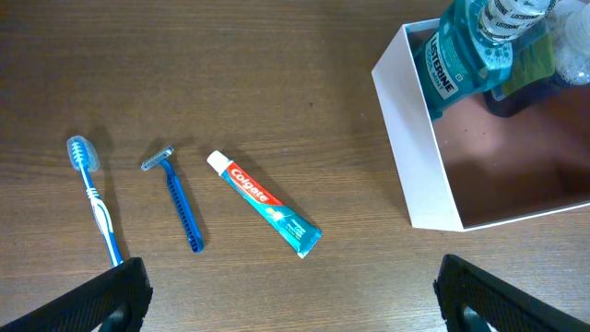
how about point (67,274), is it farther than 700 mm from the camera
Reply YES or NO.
NO.
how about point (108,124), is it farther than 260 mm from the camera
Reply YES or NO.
YES.
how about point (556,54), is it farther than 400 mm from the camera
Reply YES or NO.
NO.
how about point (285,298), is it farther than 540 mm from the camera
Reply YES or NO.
NO.
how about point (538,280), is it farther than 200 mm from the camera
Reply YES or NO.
YES.
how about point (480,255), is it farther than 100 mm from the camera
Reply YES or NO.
YES.
